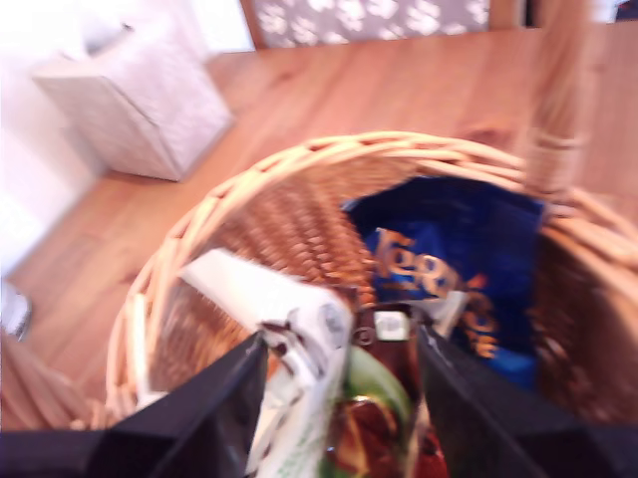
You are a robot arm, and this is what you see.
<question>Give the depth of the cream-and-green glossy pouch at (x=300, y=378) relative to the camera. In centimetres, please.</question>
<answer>approx. 12.4 cm</answer>
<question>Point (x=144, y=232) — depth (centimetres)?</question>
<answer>approx. 41.8 cm</answer>
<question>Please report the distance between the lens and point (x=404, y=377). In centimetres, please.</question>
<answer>approx. 15.2 cm</answer>
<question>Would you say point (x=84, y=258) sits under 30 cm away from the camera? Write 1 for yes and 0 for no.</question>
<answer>0</answer>
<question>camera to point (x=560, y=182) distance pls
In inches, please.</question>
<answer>approx. 5.6 in</answer>
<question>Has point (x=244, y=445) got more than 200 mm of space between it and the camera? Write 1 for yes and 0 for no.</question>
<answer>0</answer>
